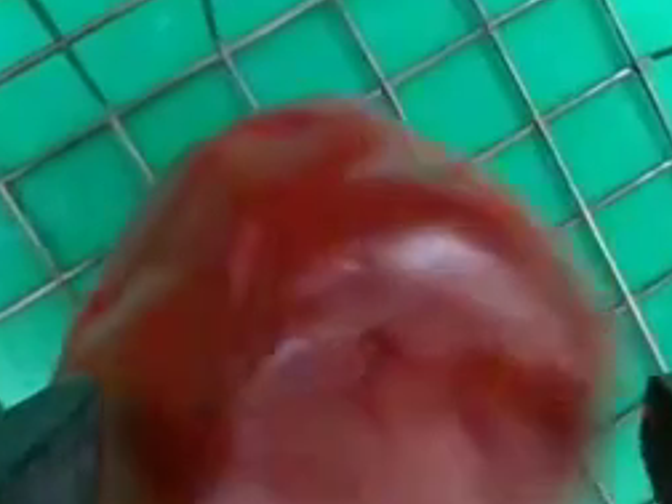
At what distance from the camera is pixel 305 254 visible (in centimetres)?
9.6

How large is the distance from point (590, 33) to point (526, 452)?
5.61 inches

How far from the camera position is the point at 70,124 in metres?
0.191

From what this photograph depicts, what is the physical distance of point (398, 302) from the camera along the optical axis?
95 mm

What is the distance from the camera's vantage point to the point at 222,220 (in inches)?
4.08

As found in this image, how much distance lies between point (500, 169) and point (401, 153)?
0.106 metres

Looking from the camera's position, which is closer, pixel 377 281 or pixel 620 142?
pixel 377 281

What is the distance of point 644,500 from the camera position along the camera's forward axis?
0.735ft

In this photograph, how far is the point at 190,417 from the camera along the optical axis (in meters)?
0.097

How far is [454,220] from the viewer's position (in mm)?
98

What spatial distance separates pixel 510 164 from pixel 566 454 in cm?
12.1

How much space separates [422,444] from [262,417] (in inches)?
0.71

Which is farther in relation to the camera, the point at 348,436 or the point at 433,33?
the point at 433,33

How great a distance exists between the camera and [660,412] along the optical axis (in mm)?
104

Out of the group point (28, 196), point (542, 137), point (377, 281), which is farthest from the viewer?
point (542, 137)

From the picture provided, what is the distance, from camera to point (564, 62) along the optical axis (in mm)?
211

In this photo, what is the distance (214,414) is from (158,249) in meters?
0.025

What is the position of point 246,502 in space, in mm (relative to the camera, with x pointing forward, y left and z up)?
(95, 10, -28)

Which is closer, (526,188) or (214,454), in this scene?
(214,454)

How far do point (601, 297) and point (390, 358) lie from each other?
5.35 inches

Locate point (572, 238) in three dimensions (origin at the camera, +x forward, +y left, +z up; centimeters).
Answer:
(21.4, -5.8, 0.3)

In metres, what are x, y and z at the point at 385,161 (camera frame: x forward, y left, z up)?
(0.106, -0.006, 0.011)

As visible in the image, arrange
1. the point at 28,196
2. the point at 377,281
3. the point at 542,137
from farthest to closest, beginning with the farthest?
the point at 542,137 > the point at 28,196 > the point at 377,281
